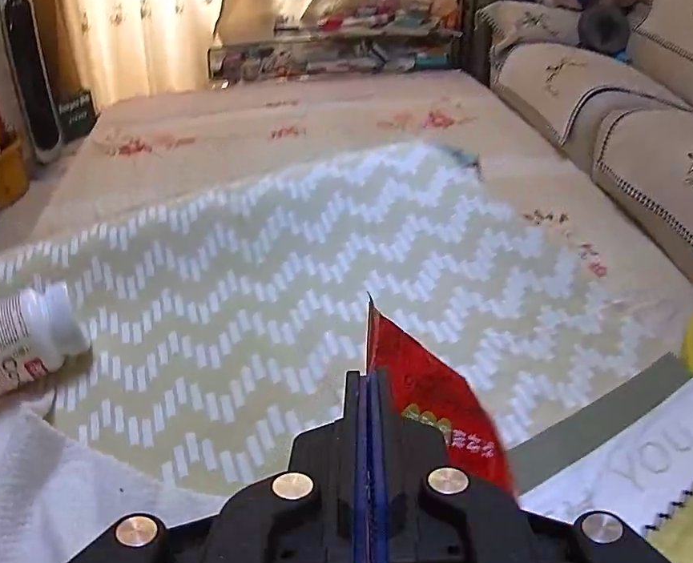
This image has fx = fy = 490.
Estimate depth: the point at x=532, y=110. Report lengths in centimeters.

171.7 cm

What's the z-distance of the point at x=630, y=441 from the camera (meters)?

0.203 m

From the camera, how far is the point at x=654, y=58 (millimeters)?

1613 mm

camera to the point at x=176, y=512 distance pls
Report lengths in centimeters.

18.2 cm

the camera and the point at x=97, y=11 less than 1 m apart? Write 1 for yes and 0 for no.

0

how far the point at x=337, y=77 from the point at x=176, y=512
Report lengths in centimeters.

230.5 cm

